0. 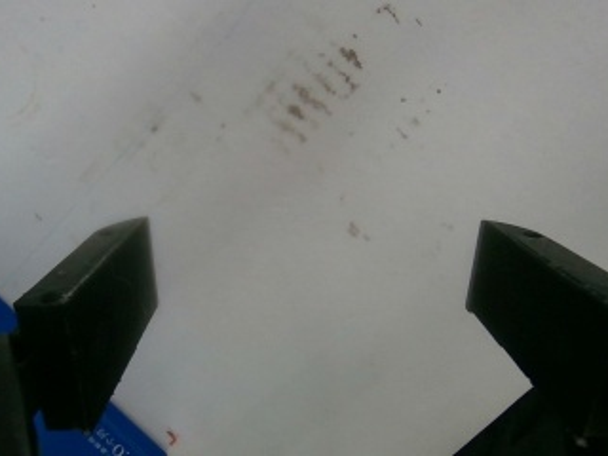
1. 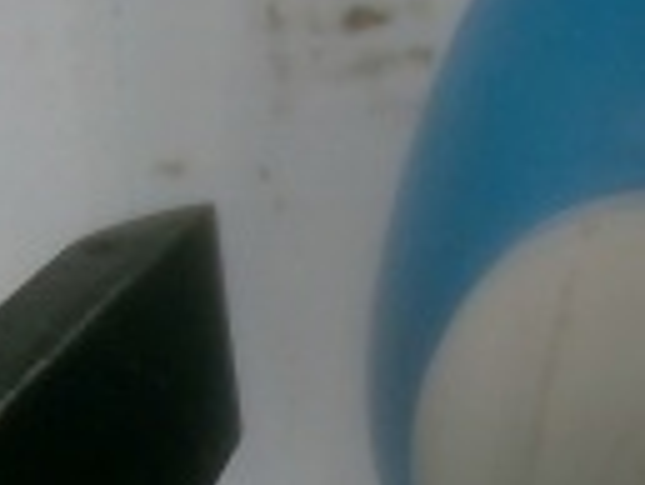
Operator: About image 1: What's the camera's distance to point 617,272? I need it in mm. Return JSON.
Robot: {"result_mm": 65}
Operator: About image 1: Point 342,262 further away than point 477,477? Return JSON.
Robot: {"result": true}
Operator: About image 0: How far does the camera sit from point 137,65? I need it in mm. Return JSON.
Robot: {"result_mm": 237}
